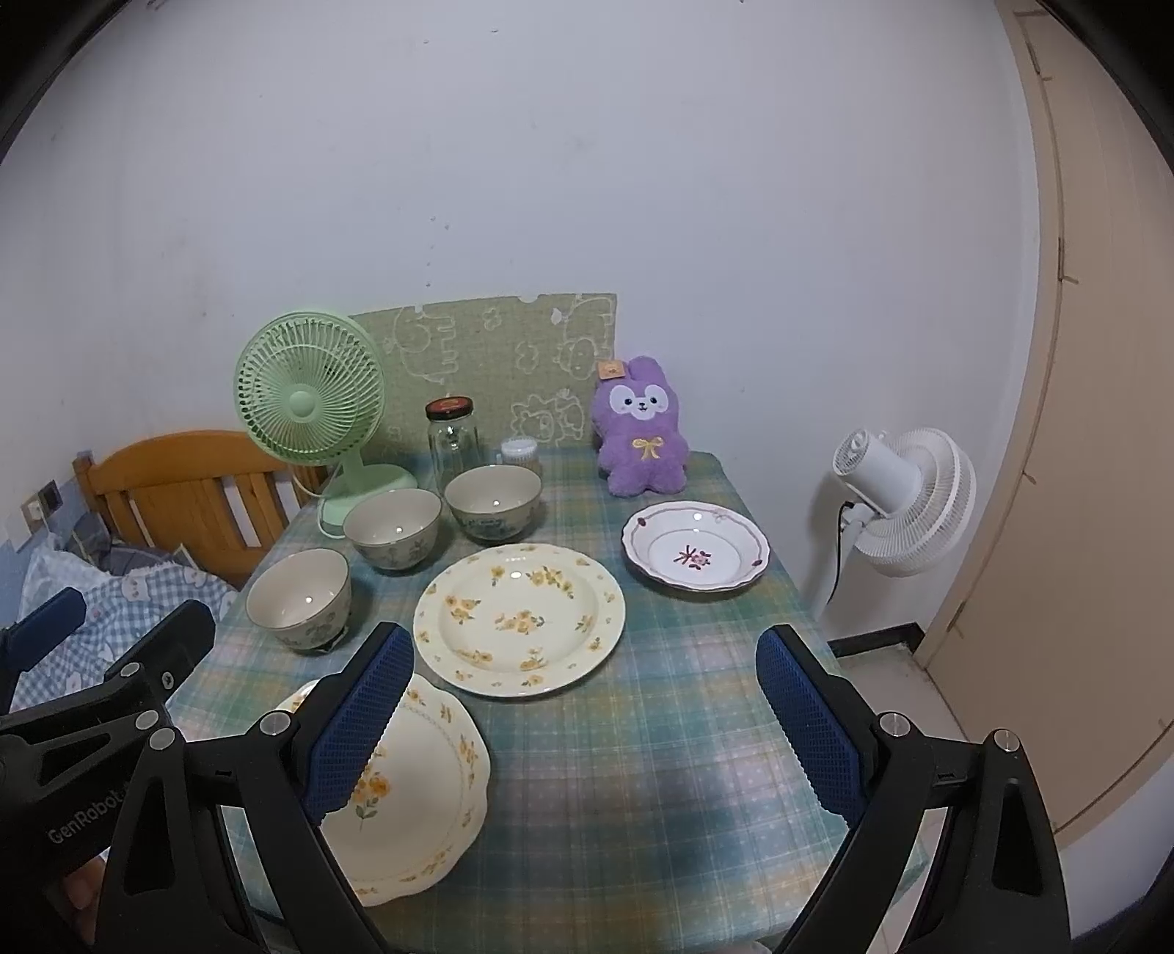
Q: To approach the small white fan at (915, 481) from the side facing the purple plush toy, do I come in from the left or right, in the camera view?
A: left
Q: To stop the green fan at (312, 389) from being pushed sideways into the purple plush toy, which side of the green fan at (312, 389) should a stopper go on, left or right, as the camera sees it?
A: right
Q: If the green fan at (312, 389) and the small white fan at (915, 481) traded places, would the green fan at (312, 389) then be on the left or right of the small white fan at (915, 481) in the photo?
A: right
